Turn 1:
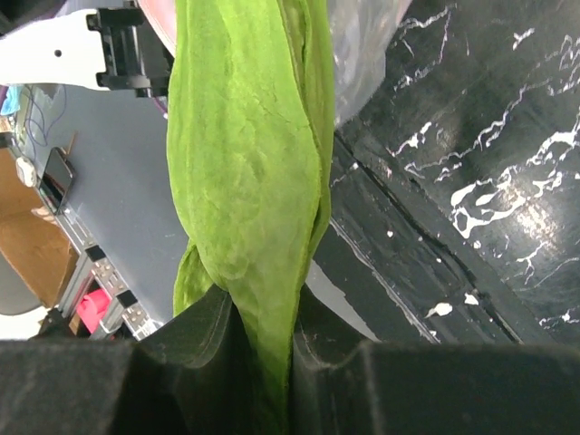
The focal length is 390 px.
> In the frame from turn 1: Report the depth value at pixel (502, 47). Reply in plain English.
Approximately 0.313 m.
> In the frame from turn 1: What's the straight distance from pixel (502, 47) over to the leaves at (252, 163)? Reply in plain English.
Roughly 0.301 m in a straight line.
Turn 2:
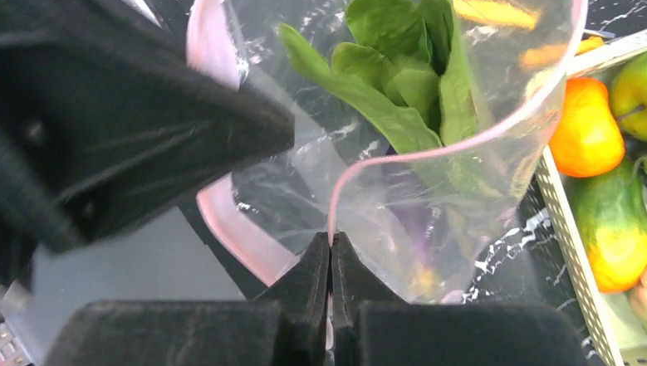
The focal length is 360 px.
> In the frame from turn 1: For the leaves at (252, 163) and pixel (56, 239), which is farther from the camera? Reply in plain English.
I think pixel (56, 239).
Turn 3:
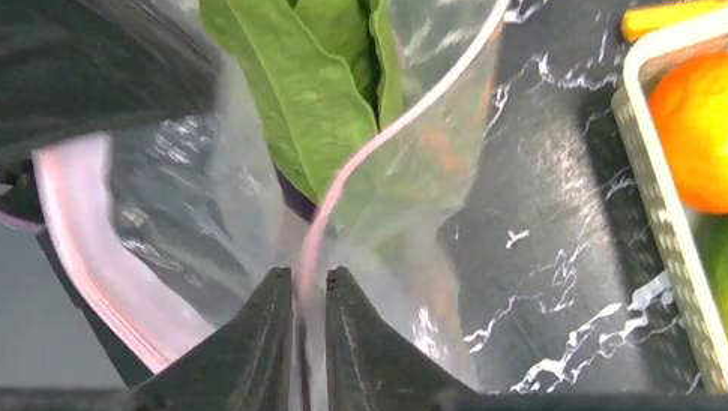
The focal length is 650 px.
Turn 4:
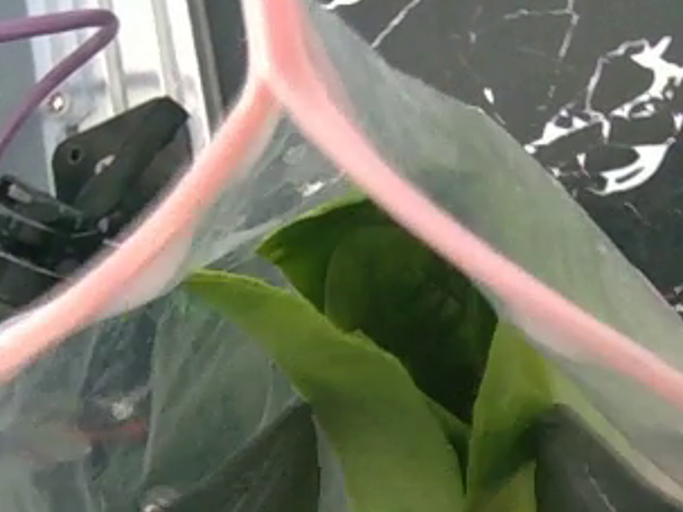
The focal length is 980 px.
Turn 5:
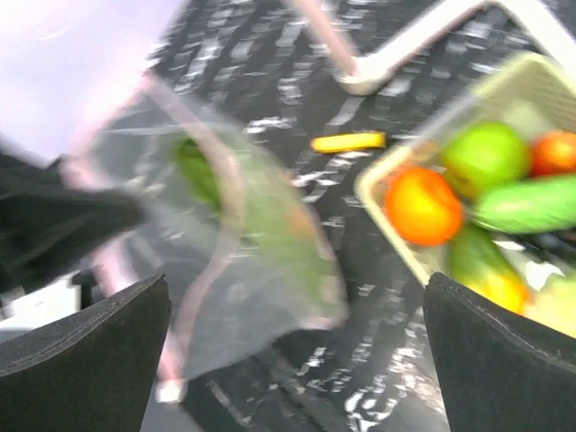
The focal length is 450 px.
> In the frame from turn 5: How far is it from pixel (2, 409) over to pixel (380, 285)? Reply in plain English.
approx 0.471 m
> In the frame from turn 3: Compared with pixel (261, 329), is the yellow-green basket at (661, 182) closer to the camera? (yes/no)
No.
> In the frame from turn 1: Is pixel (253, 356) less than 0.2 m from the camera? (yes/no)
Yes.
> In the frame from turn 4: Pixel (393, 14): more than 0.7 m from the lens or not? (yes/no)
No.
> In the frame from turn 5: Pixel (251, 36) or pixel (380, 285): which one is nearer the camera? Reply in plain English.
pixel (380, 285)
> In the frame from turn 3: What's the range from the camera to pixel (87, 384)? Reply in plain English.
About 0.461 m from the camera.
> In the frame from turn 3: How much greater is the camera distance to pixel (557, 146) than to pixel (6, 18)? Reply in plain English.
That's about 0.302 m.
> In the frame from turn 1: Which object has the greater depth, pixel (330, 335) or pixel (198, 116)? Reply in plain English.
Pixel (198, 116) is the farther one.
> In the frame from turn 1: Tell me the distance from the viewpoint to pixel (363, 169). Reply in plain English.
It's about 0.405 m away.
